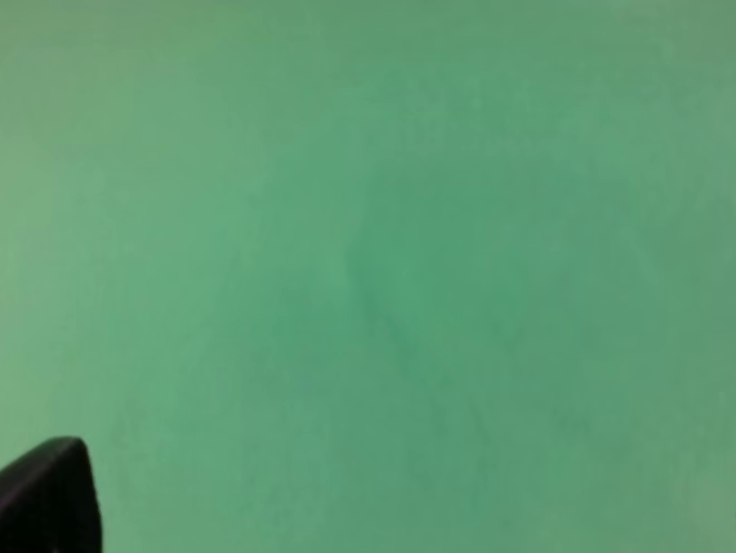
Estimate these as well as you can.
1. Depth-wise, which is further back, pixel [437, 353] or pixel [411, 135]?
Pixel [411, 135], by depth.
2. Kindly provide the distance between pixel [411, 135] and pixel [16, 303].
My estimate is 237 mm.
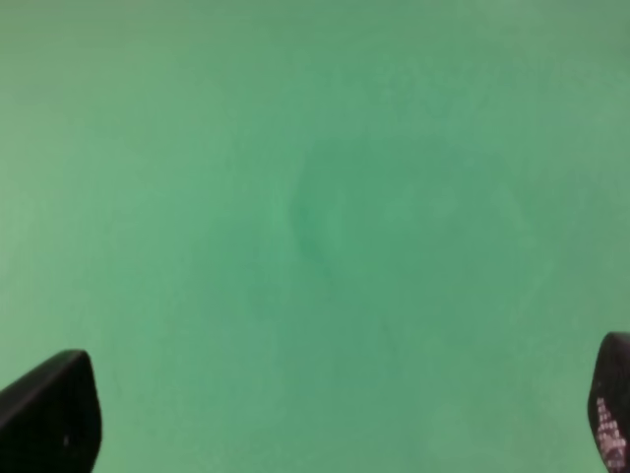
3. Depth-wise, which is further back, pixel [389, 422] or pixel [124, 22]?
Pixel [124, 22], by depth.
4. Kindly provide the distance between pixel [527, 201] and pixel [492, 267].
My estimate is 59 mm.
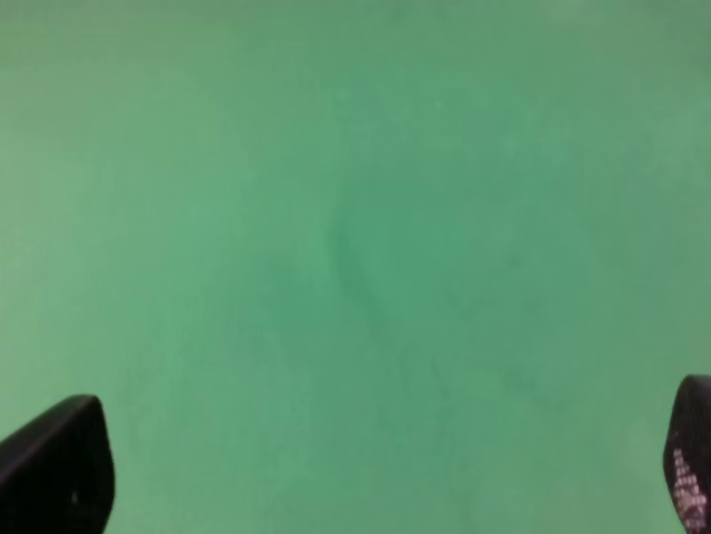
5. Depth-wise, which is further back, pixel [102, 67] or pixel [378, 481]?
Pixel [102, 67], by depth.
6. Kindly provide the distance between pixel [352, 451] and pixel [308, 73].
My estimate is 280 mm.
